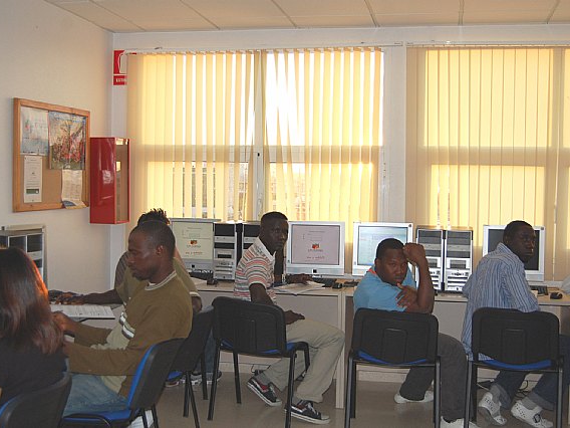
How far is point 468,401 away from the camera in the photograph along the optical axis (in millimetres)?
4245

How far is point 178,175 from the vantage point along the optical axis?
21.4 ft

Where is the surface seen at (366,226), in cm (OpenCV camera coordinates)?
(63, 10, 560)

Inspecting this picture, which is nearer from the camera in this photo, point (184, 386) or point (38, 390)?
point (38, 390)

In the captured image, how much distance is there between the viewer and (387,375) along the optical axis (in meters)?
5.79

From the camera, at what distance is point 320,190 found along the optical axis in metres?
6.28

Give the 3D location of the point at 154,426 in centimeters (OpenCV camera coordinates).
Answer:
(-72, 117, 405)

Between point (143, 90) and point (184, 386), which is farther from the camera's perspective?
point (143, 90)

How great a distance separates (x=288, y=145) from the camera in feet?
20.8

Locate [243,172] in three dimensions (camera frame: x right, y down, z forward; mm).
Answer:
(-364, -364, 6429)

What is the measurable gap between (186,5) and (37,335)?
12.3ft

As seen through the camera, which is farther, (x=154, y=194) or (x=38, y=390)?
(x=154, y=194)

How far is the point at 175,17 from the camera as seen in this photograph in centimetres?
600

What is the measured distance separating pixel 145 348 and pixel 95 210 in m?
3.37

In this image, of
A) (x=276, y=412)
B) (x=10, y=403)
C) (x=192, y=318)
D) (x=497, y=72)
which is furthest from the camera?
(x=497, y=72)

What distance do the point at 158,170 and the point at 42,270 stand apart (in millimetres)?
1862

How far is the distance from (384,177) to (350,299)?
4.42 ft

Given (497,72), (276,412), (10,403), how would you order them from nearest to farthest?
(10,403)
(276,412)
(497,72)

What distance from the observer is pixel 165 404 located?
507 cm

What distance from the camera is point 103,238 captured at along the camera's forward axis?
6.58m

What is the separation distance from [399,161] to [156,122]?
2.19 meters

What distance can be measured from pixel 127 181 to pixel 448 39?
3.01 metres

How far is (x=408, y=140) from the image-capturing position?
6.13 metres
